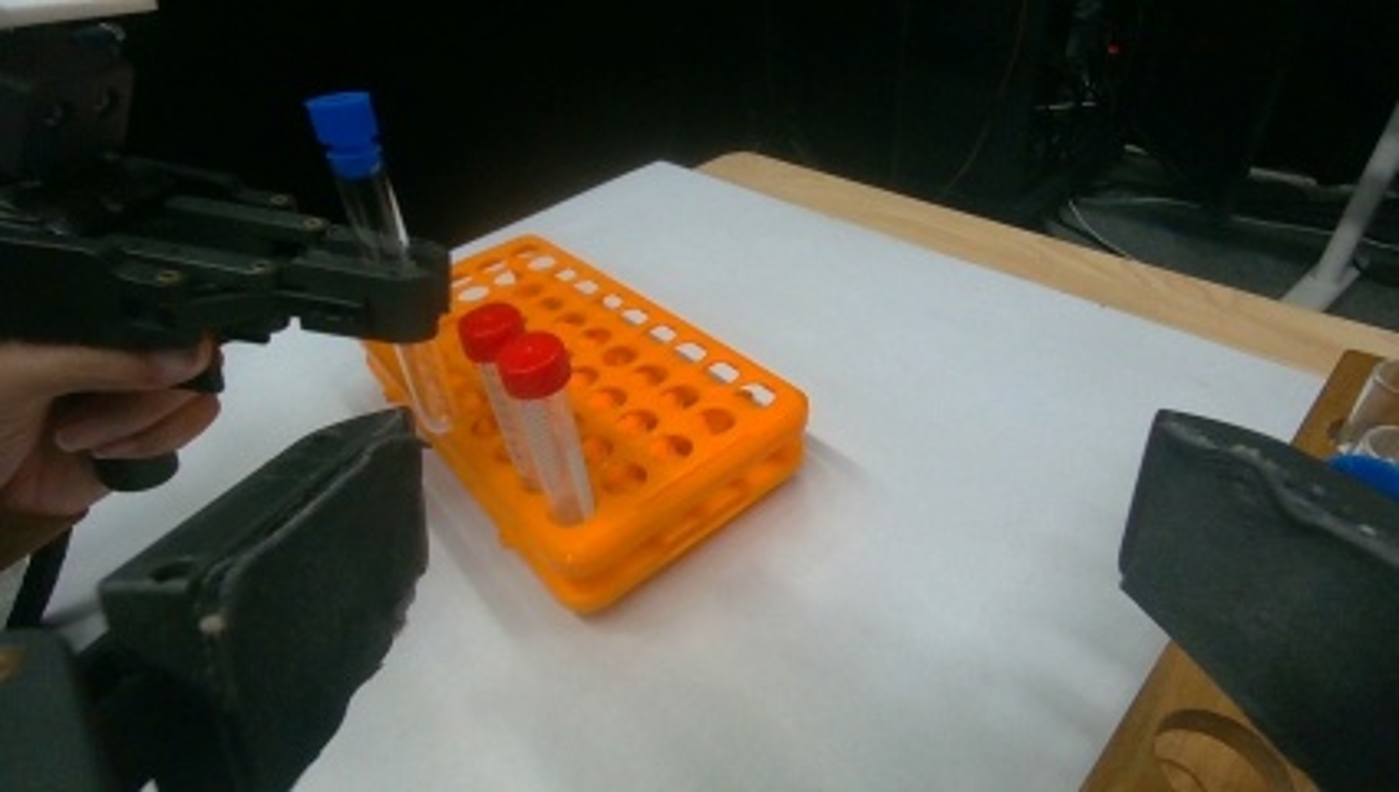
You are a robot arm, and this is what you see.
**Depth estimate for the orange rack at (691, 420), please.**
About 29.2 cm.

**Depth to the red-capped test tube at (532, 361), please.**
About 20.8 cm.

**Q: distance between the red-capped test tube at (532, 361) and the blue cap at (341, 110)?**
About 8.6 cm.

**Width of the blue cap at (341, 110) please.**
About 1.6 cm.

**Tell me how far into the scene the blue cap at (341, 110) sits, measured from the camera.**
About 19.7 cm.

